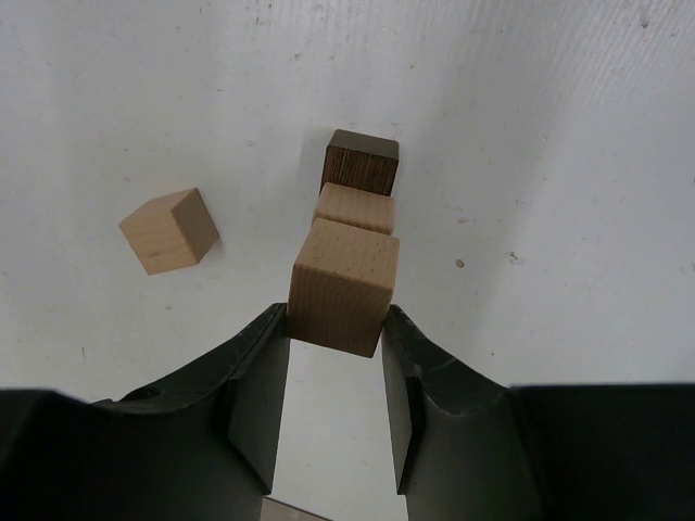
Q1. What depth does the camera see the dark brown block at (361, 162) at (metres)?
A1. About 0.171 metres.

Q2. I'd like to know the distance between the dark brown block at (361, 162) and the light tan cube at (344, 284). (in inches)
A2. About 2.7 inches.

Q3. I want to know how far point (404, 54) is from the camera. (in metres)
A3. About 0.175 metres.

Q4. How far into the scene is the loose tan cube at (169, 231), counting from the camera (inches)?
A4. About 7.7 inches.

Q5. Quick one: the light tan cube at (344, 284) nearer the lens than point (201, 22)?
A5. Yes.

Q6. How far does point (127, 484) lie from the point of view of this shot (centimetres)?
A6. About 4.8 centimetres.

